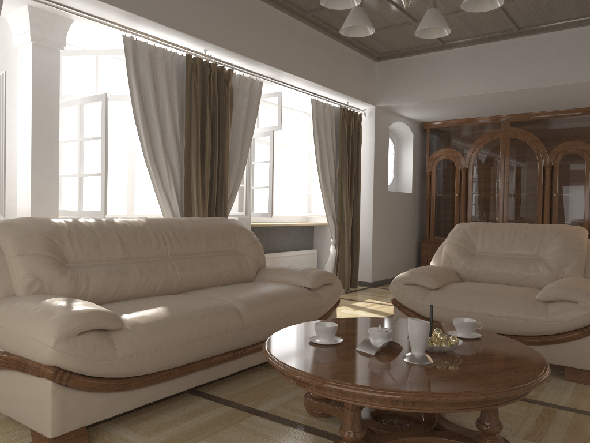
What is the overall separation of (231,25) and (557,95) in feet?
12.3

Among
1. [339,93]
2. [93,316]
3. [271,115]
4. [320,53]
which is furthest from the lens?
[271,115]

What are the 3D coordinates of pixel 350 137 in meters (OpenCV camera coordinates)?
(0.66, -1.01, 6.15)

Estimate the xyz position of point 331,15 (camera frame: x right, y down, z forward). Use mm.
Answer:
(364, -2042, 5081)

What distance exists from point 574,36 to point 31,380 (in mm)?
5576

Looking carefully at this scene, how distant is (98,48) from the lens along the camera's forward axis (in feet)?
14.2

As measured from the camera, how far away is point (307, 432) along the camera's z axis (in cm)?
221

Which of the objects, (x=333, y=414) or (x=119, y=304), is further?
(x=119, y=304)

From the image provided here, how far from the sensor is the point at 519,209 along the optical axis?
6829 mm

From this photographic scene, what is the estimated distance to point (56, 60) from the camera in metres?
3.66

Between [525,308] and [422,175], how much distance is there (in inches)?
192

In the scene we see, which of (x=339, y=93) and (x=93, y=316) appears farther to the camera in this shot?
(x=339, y=93)

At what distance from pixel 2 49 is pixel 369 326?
3270 mm

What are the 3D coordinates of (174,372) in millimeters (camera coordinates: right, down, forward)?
(-562, 701, 2379)

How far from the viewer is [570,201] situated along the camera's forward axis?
6.47 m

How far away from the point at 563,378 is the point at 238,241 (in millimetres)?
2223

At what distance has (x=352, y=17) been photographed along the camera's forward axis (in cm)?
235

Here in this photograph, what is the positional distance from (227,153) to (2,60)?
180 centimetres

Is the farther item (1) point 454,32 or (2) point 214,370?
(1) point 454,32

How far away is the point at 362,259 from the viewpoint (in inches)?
260

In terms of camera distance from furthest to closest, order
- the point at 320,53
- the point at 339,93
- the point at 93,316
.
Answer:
the point at 339,93 > the point at 320,53 > the point at 93,316

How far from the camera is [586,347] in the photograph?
2.92 meters

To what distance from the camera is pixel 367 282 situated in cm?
656
